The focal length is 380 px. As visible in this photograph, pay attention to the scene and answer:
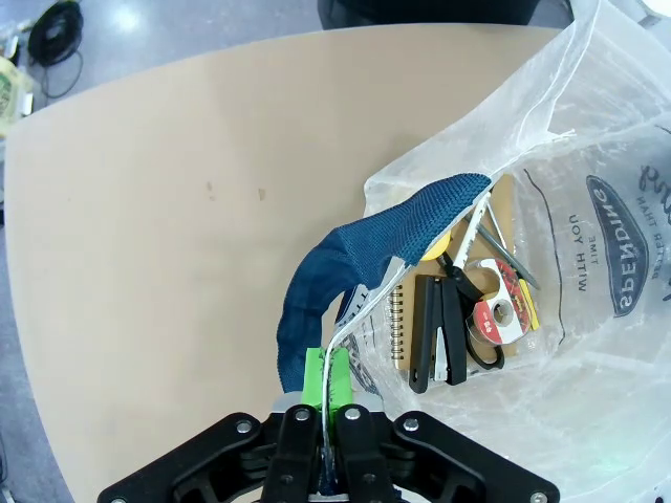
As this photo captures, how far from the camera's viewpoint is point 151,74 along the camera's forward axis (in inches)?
15.55

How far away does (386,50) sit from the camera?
0.407 m

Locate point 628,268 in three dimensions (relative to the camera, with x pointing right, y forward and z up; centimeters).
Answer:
(26.2, 26.9, -1.1)

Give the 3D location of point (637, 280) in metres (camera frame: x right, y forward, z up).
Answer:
(0.266, 0.259, -0.021)

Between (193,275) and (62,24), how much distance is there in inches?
73.48

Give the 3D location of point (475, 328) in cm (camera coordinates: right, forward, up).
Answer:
(13.5, 34.7, -7.0)

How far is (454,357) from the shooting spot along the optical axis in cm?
35.3

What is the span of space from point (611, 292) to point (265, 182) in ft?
1.205

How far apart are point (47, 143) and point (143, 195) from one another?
183mm

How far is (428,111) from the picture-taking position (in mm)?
406

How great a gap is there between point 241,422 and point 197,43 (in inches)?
62.92

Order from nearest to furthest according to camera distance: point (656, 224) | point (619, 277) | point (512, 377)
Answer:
point (656, 224), point (619, 277), point (512, 377)

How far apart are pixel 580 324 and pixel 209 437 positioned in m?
0.367

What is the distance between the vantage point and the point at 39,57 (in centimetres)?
124.9

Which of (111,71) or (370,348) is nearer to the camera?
(370,348)

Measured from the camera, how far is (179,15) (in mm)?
1302

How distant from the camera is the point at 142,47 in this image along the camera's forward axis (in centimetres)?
129.4

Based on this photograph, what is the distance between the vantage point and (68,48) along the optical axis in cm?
126.2

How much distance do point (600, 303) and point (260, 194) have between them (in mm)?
365

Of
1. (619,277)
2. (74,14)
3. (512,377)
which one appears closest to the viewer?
(619,277)

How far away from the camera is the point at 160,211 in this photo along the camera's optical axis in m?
0.391

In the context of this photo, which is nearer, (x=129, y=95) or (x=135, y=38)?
(x=129, y=95)

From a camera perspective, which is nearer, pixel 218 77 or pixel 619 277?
pixel 619 277
